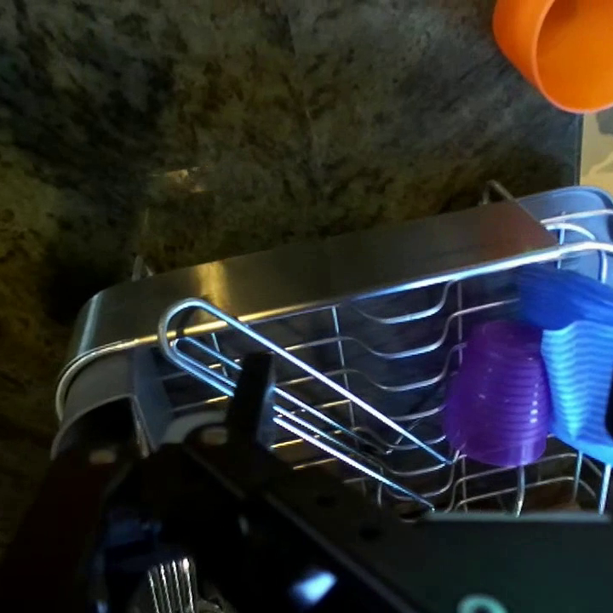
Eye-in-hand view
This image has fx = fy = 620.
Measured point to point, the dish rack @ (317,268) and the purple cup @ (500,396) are 15.8 cm apart.
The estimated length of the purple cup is 10.1 cm.
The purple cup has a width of 7.1 cm.
